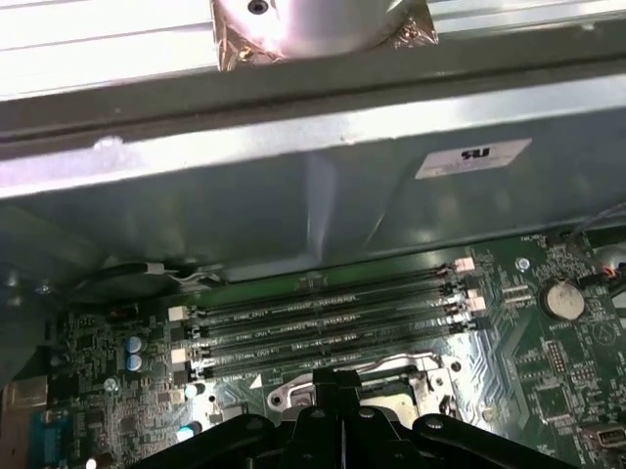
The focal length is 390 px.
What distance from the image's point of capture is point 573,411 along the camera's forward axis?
0.199m

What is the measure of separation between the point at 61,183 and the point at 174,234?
72 millimetres

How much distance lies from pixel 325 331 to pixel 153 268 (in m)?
0.093

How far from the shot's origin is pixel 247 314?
8.24 inches

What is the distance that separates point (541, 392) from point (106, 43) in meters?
0.370

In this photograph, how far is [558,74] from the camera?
0.075m

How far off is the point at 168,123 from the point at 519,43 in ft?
0.228

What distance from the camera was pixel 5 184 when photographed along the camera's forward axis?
68 mm

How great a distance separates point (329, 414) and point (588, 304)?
182mm

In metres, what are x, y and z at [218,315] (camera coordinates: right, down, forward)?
(-0.051, 0.041, 0.208)

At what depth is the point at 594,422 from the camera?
19.7 centimetres

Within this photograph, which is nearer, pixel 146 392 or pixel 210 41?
pixel 146 392

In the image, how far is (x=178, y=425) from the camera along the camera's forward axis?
195mm

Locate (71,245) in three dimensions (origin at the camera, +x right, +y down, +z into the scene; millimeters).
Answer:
(-82, 2, 130)

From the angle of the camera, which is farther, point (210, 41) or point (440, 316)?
point (210, 41)

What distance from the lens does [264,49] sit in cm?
27.8

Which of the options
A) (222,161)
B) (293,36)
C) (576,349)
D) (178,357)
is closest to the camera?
(222,161)

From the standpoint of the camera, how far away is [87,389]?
0.199 m

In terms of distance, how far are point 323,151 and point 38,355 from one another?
0.663ft

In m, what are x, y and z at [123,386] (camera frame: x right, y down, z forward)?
(-0.099, 0.077, 0.200)

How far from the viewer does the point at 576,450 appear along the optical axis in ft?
0.636

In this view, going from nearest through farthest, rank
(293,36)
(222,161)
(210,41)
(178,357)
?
(222,161) → (178,357) → (293,36) → (210,41)

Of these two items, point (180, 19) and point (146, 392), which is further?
point (180, 19)
